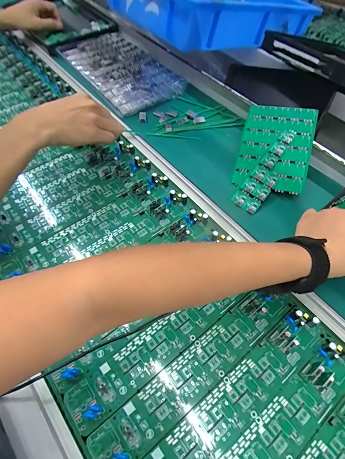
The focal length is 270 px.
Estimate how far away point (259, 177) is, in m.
0.43
